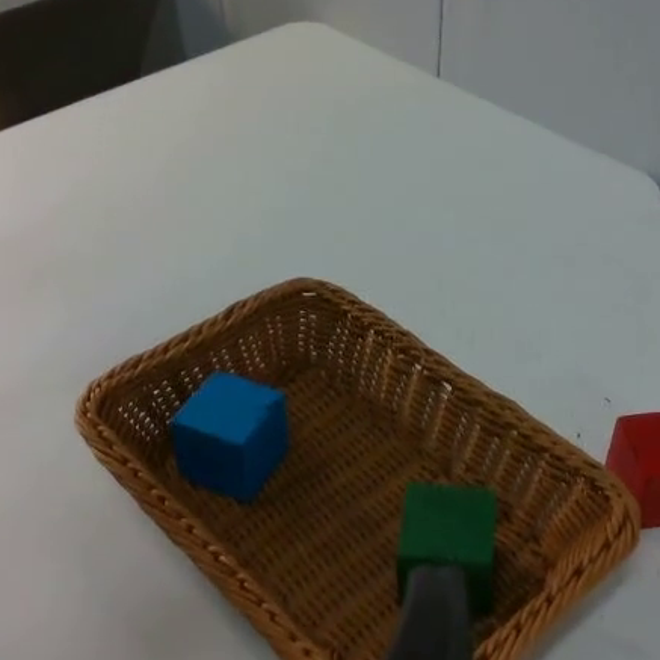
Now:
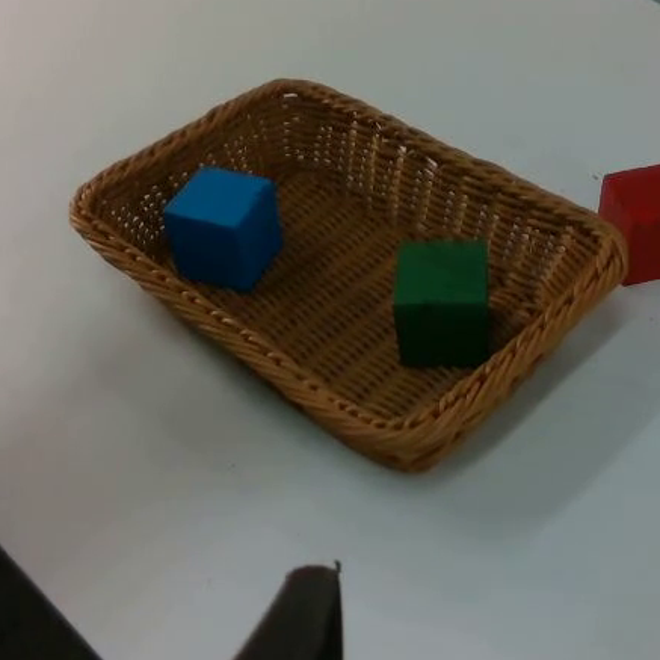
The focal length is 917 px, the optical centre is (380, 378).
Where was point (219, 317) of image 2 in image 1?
[216, 554]
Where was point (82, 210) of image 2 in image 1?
[88, 413]
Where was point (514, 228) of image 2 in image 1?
[524, 467]
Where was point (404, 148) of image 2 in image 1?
[418, 367]
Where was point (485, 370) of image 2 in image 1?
[487, 649]
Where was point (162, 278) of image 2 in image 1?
[161, 500]
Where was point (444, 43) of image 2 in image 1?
[464, 232]
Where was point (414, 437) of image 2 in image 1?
out of view
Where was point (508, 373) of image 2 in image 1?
[511, 654]
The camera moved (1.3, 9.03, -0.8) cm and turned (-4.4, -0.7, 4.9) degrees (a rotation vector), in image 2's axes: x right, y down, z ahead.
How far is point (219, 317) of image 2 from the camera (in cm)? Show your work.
Match in image 1: (216, 554)
Lens distortion: small
With the camera's turn undone = (216, 554) rotated by (4.4, 0.7, -4.9) degrees = (242, 494)
Shift in y = 494 - 317 = 177 px
Pixels from centre = 494 - 378 = 116 px
Depth = (focal length * move down - pixels from centre * move ahead) / shift = (917 * 9.03 - 116 * (-0.8)) / 177 = (8280.51 - (-92.8)) / 177 = 8373.31 / 177 = 47.3 cm
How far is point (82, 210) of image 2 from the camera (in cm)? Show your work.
Match in image 1: (88, 413)
Lens distortion: small
With the camera's turn undone = (88, 413) rotated by (4.4, 0.7, -4.9) degrees = (102, 367)
Shift in y = 367 - 210 = 157 px
Pixels from centre = 367 - 378 = -11 px
Depth = (focal length * move down - pixels from centre * move ahead) / shift = (917 * 9.03 - (-11) * (-0.8)) / 157 = (8280.51 - 8.8) / 157 = 8271.71 / 157 = 52.7 cm
